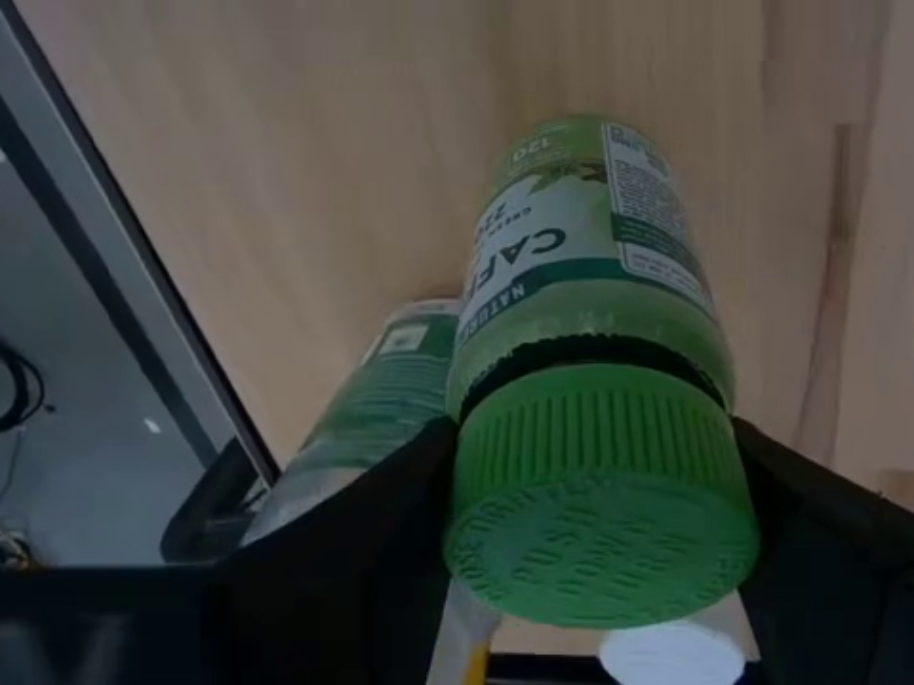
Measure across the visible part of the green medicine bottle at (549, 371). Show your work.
Actual span ≈ 4.6 cm
Opposite edges: (450, 371), (732, 371)
Span in pixels = 732 − 450 = 282 px
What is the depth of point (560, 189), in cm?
12.5
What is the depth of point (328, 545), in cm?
6.3
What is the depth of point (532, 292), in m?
0.101
